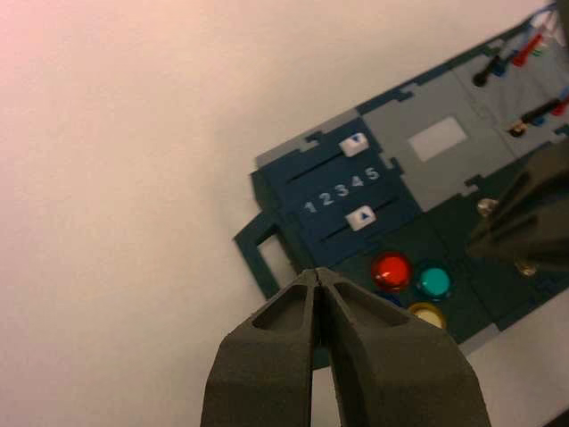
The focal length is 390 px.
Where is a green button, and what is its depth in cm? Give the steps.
Position in the image: (434, 282)
Edges: (420, 275), (449, 289)
Apparent span = √((449 − 420)² + (289 − 275)²) = 32 px
Actual span ≈ 2.5 cm
Distance = focal length × actual span ÷ apparent span = 390 × 2.5 ÷ 32 = 30.5 cm
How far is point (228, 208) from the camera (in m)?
0.376
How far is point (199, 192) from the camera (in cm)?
37.8
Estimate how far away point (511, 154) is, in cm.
34.1
